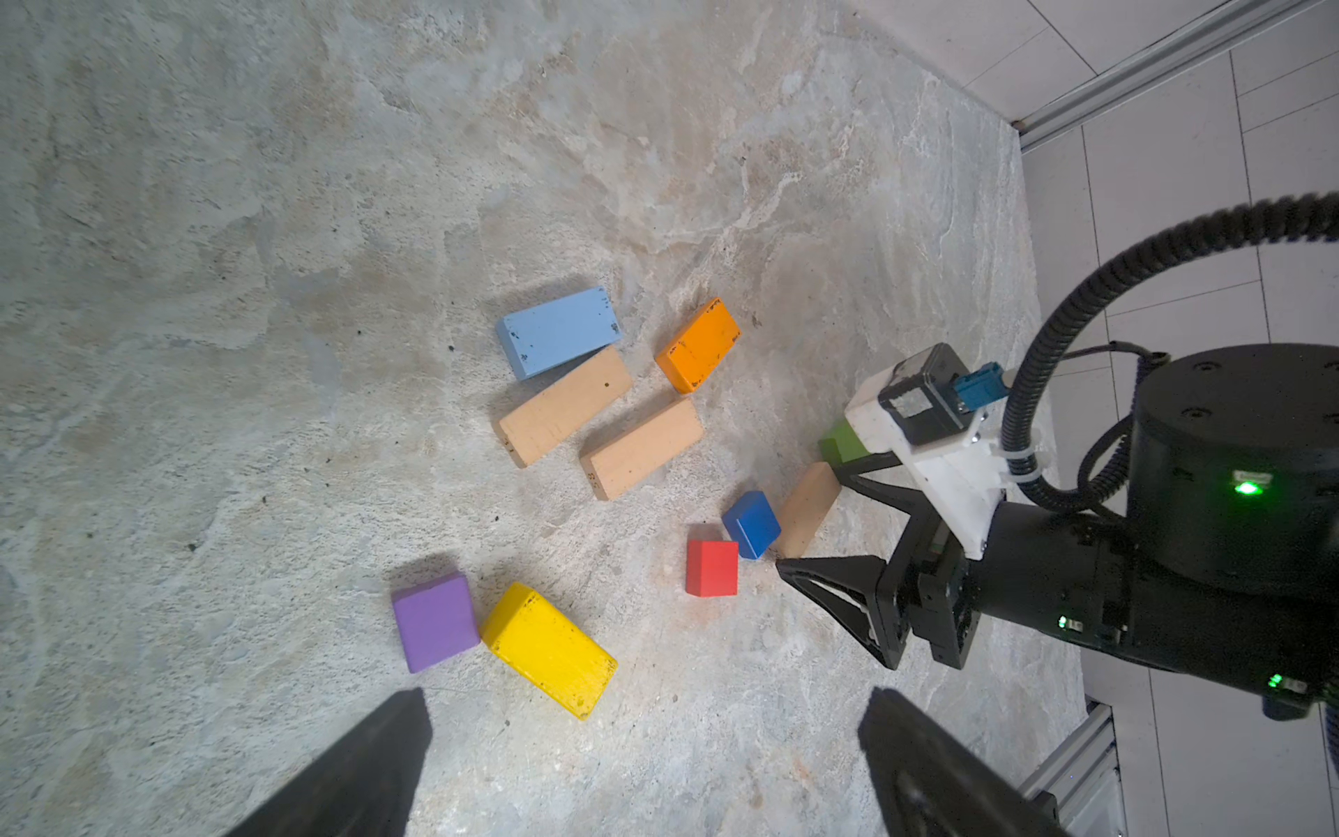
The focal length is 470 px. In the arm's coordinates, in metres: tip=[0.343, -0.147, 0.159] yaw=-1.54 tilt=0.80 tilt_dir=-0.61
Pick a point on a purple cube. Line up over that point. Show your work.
Purple cube: pixel (434, 621)
Spot straight below the gripper: (472, 604)
Gap right in the picture ≈ -0.019 m
Gap up in the picture ≈ -0.003 m
Picture right, in the arm's axes = (cos(yaw), sin(yaw)) = (cos(-1.54), sin(-1.54)) = (0.031, -1.000)
Picture up, in the arm's axes = (-sin(yaw), cos(yaw)) = (1.000, 0.031)
Move = gap right * picture right + gap up * picture up = -0.019 * (0.031, -1.000) + (-0.003) * (1.000, 0.031) = (-0.004, 0.019) m
New position = tip + move = (0.343, -0.147) + (-0.004, 0.019) = (0.339, -0.128) m
Distance to move = sqrt((-0.004)^2 + 0.019^2) = 0.019 m
Already lined up (within 0.02 m)? 0.019 < 0.02, so yes
